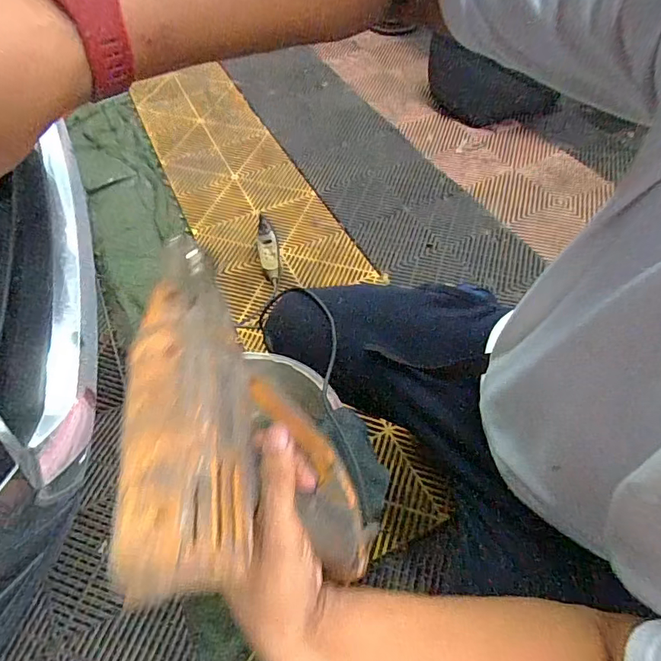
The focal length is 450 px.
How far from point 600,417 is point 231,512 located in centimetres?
26.3

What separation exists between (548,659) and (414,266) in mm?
969

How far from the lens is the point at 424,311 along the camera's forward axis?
24.95 inches

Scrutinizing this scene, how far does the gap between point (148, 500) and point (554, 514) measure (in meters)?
0.36

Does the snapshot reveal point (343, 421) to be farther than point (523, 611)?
Yes

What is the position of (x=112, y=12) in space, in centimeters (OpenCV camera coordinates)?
(-9.3, -13.5, 19.1)

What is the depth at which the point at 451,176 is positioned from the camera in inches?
56.55

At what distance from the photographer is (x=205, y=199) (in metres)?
1.41

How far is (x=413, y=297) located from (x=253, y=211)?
2.814 ft

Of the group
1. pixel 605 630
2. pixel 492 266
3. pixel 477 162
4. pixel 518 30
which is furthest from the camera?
pixel 477 162

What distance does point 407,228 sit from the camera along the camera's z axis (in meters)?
1.28

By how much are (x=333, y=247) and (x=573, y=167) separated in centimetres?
79.0

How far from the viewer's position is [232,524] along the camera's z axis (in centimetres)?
22.9

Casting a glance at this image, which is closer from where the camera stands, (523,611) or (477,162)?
(523,611)

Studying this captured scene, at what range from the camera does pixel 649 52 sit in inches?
8.65

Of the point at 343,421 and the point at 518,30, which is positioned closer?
the point at 518,30

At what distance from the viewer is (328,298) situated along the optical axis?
0.68m

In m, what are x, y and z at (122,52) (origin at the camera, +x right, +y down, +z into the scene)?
(-0.094, -0.126, 0.204)

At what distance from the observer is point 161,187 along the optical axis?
148.9cm

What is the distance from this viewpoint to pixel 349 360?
0.63 m

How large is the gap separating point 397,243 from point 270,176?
1.673 ft

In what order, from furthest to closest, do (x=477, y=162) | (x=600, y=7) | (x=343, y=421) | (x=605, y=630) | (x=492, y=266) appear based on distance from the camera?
(x=477, y=162)
(x=492, y=266)
(x=343, y=421)
(x=605, y=630)
(x=600, y=7)

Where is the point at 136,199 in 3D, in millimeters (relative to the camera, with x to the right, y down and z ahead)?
(-663, -449, 1539)
